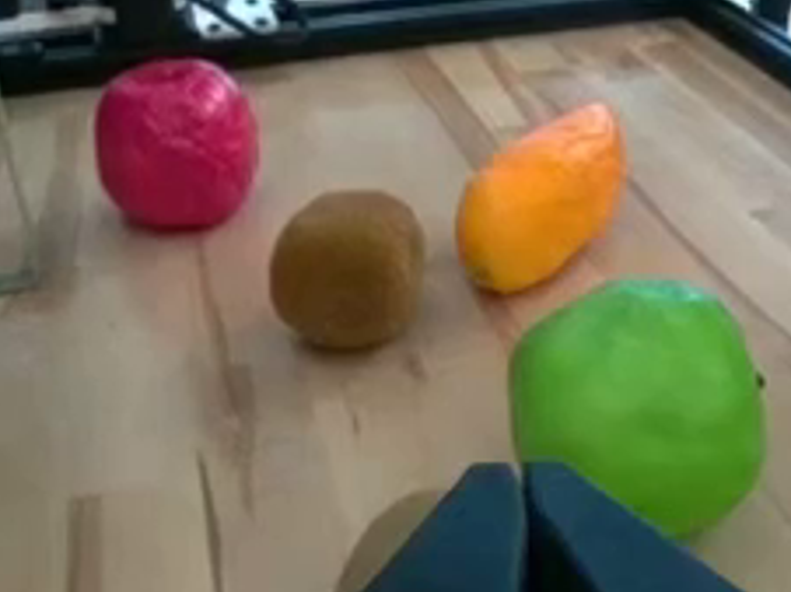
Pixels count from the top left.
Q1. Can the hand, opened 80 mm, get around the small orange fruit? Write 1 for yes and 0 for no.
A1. 1

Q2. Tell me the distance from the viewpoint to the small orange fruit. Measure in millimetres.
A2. ~466 mm

